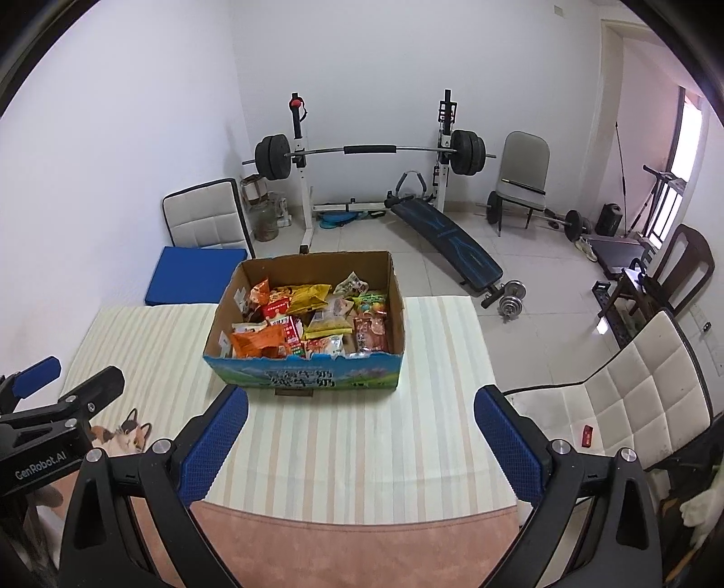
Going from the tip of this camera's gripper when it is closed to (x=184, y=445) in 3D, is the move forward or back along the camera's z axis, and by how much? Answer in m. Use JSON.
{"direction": "back", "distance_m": 0.063}

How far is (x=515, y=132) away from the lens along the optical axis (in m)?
1.565

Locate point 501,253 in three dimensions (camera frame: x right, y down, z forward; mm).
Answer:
(1026, -384, 1842)

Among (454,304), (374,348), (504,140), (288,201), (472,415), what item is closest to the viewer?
(472,415)

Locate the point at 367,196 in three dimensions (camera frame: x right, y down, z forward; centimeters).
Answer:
(4.8, -86.5, 211.3)

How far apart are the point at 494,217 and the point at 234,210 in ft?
6.294

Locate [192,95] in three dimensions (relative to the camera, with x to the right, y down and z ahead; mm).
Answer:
(-915, -1135, 969)

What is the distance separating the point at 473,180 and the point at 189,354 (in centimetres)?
228.6

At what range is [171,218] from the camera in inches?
40.23

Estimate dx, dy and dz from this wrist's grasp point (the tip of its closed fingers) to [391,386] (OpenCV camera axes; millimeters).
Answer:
(51, 105, 342)

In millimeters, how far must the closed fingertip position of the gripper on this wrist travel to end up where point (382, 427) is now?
347

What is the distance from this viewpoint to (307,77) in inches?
55.98

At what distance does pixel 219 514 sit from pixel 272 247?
1921mm

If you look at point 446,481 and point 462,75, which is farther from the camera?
point 462,75

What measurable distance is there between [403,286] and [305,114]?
4.290 feet

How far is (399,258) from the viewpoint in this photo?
1839mm

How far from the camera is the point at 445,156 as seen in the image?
5.259ft

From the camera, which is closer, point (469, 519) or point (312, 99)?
point (469, 519)

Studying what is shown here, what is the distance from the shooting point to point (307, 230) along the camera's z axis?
2057 mm

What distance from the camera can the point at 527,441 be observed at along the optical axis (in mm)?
69

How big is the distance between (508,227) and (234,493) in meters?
2.470

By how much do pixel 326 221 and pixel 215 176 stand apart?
37.62 inches

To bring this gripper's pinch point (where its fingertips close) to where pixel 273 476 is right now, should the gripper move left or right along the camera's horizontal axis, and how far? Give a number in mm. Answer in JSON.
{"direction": "left", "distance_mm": 144}

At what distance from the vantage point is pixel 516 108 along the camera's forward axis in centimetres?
146.4

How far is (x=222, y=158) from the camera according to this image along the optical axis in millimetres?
1470

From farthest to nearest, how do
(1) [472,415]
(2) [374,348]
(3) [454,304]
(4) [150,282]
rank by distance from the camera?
(4) [150,282]
(3) [454,304]
(2) [374,348]
(1) [472,415]

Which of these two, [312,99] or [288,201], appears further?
[288,201]
